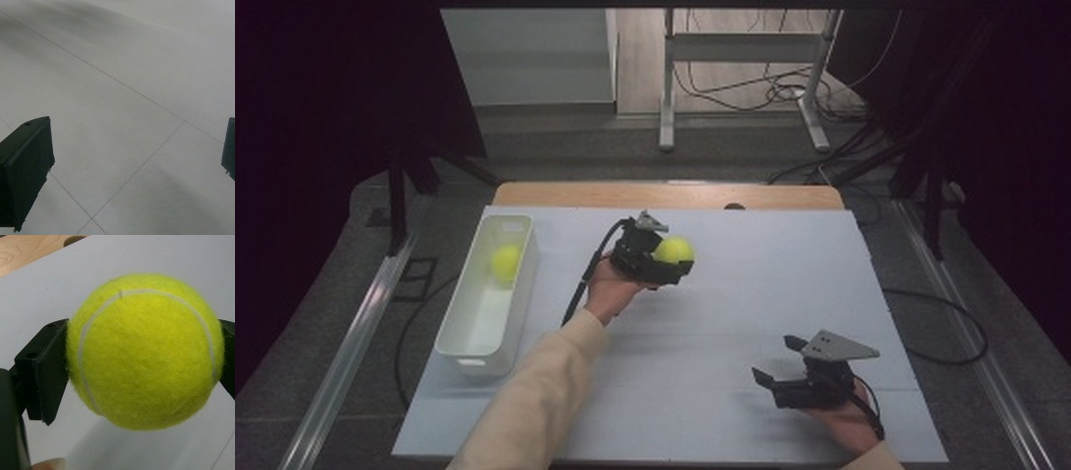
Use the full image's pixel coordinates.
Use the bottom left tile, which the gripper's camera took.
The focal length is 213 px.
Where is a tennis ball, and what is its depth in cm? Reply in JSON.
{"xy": [143, 350], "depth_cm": 7.8}
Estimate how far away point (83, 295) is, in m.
0.257
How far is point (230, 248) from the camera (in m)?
0.341
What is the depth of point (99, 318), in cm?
8.1
